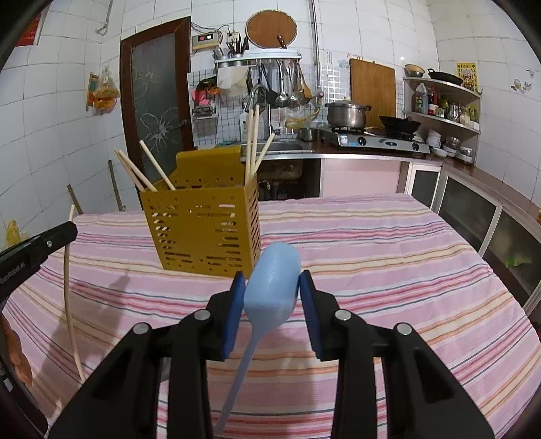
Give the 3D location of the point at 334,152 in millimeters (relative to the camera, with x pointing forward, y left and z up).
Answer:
(1002, -327, 360)

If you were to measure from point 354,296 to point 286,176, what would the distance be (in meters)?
0.953

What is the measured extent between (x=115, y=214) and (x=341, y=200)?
600 mm

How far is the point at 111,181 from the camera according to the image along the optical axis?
4.830 feet

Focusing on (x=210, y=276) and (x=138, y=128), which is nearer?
(x=210, y=276)

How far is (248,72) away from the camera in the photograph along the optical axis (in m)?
1.141

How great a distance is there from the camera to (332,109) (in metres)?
1.085

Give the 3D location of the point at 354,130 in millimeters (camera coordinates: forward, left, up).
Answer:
(1094, -502, 549)

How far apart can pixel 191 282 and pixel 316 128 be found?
55.69 inches

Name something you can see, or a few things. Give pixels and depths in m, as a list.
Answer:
- tabletop (405,253): 0.290 m
- pale blue plastic spoon (270,287): 0.103 m

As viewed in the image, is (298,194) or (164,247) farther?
(298,194)

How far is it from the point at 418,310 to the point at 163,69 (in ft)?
6.206

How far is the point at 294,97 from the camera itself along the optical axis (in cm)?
124.6

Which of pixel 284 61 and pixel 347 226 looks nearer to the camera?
pixel 347 226

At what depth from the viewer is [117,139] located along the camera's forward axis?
1.341m

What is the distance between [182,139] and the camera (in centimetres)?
143.2

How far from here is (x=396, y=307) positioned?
208 millimetres

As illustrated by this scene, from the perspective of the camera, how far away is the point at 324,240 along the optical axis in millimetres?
338
